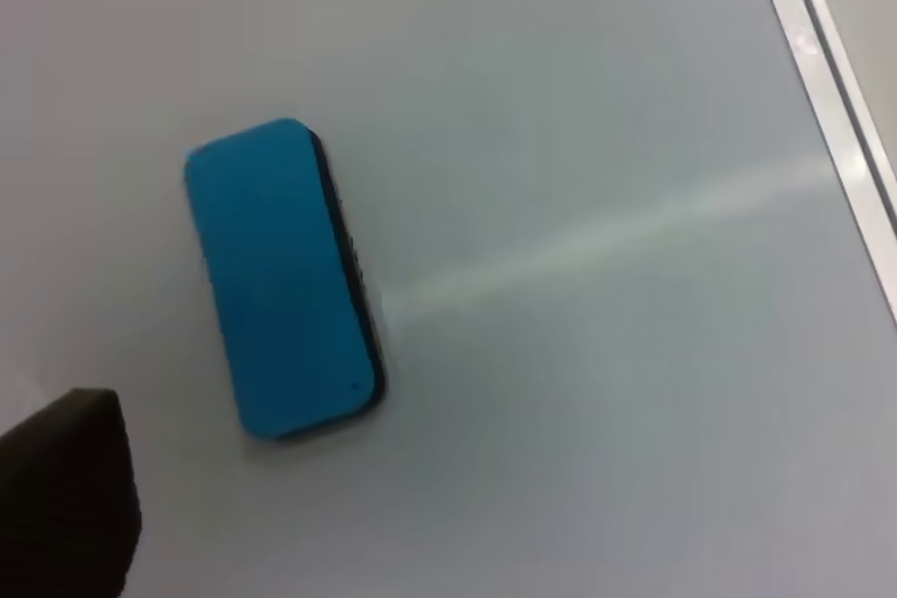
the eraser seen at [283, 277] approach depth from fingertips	23.6 centimetres.
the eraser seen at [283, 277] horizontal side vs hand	Left.
